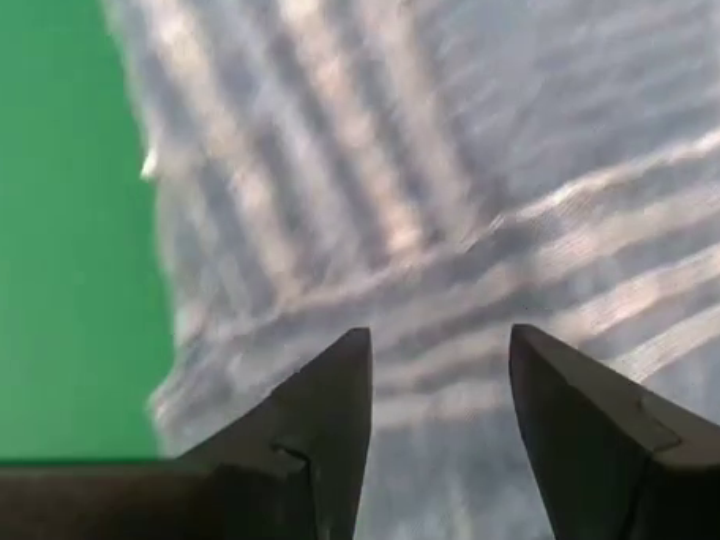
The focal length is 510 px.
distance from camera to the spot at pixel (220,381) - 18.2 centimeters
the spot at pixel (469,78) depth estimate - 16.1 centimeters
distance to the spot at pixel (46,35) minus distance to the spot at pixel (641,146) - 2.9 centimeters
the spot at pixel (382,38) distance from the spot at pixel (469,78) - 3.1 centimeters
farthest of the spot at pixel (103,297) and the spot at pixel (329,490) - The spot at pixel (103,297)
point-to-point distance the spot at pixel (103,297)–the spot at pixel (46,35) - 9.2 centimeters
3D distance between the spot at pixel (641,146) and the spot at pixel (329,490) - 14.5 centimeters
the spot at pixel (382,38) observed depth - 16.4 centimeters
